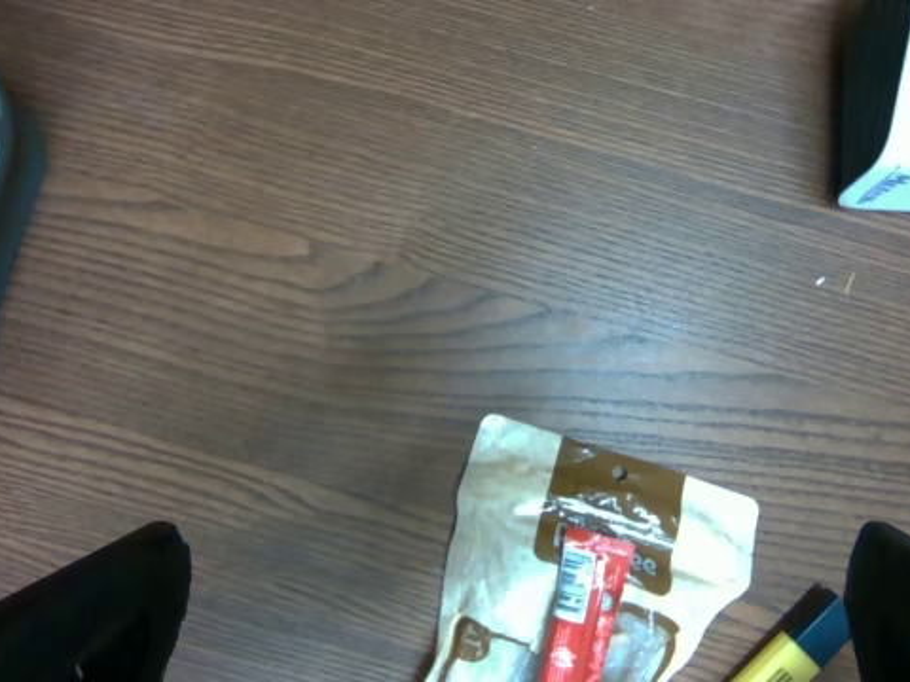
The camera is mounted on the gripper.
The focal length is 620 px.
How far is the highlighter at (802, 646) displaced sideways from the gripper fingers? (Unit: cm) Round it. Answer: right 15
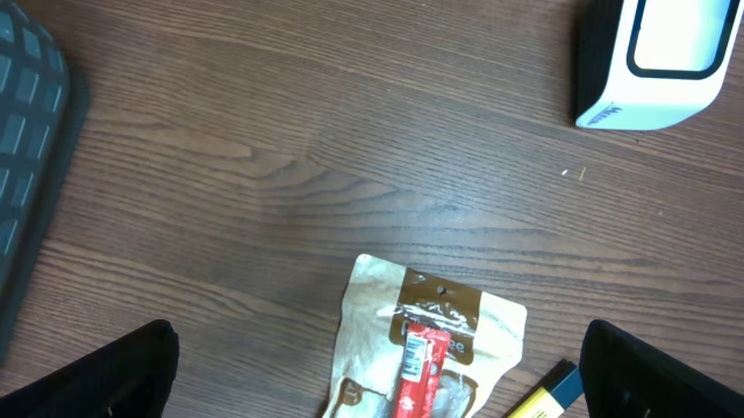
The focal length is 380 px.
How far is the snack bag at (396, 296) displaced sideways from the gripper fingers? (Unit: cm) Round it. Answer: right 2
